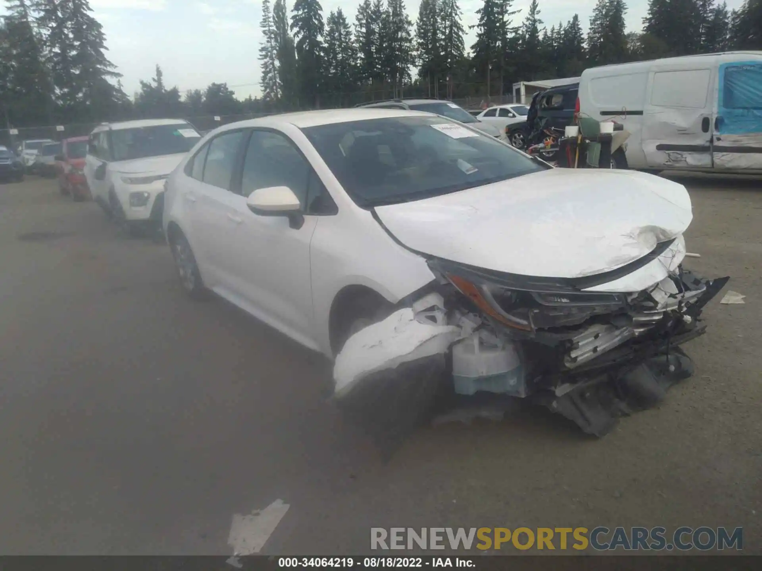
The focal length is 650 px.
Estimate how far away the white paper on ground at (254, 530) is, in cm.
290.0
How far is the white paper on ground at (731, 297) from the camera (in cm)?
503.9
